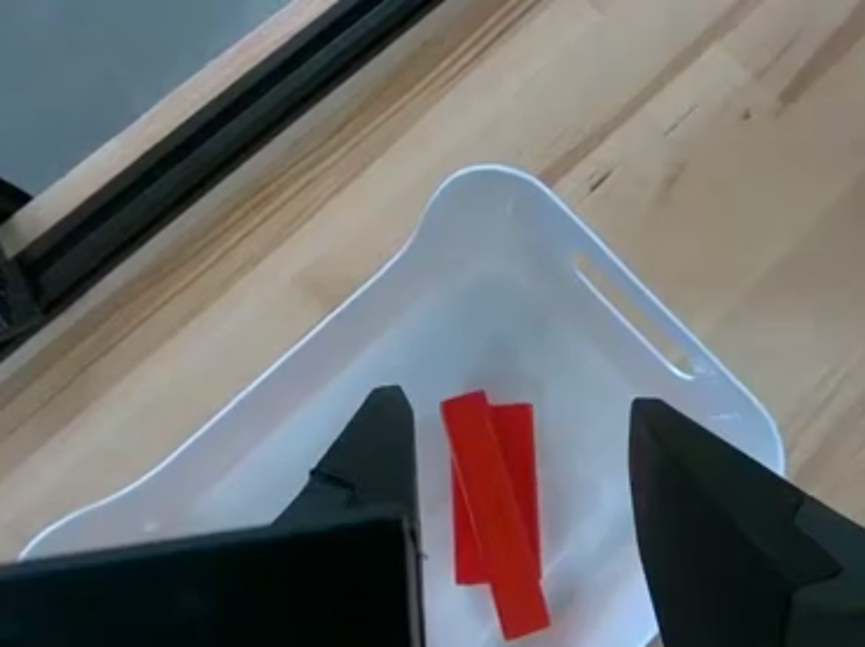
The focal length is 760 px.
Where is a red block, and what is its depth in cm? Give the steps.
Pixel: (501, 533)
Edges: (460, 395), (529, 631)
Size in pixels = sqrt((529 - 460)**2 + (631 - 395)**2) = 246 px
Real size ~ 8.3 cm
Depth = focal length * real size / size in pixels = 760 * 8.3 / 246 = 25.6 cm
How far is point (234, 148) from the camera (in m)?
0.302
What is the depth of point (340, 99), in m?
0.318
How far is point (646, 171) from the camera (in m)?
0.319
